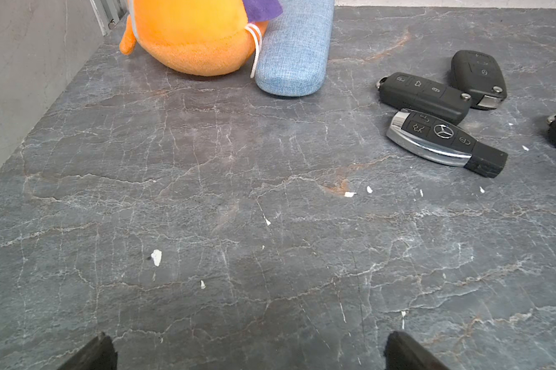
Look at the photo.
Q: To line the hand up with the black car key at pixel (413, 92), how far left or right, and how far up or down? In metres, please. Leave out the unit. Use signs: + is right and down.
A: (0.127, -0.056)
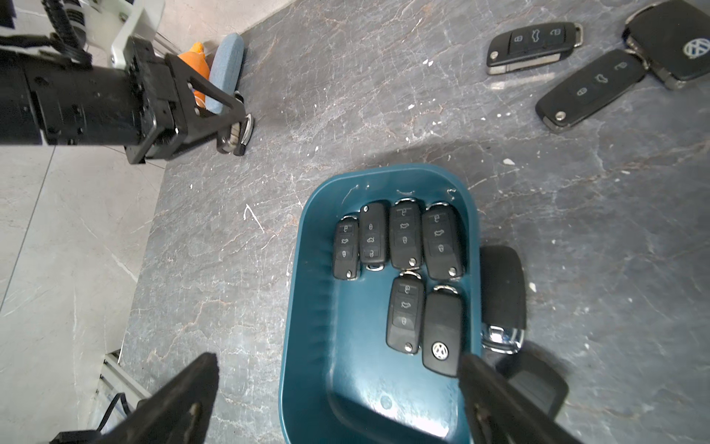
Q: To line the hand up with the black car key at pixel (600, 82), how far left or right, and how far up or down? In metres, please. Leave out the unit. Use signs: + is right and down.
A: (0.202, -0.092)
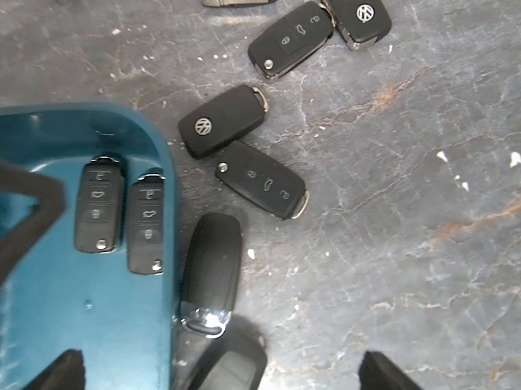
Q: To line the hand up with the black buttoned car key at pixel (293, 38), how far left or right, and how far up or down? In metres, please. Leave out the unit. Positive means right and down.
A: (0.048, -0.079)
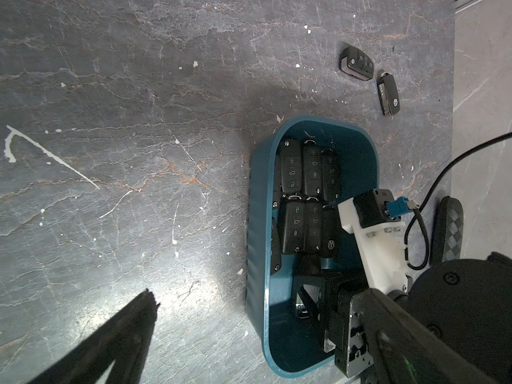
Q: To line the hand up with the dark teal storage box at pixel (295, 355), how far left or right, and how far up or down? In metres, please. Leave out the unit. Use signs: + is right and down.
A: (0.039, 0.174)
